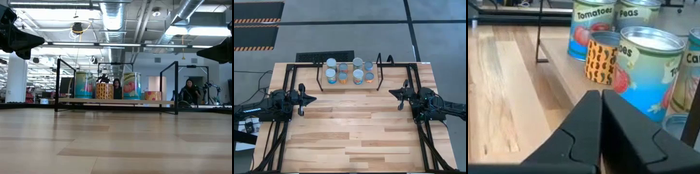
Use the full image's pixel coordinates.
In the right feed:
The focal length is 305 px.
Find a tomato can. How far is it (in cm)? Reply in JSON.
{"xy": [593, 22], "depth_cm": 47.4}
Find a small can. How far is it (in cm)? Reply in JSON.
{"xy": [601, 57], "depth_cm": 41.9}
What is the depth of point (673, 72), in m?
0.313
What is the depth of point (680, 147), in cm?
6.5
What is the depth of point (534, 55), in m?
0.603
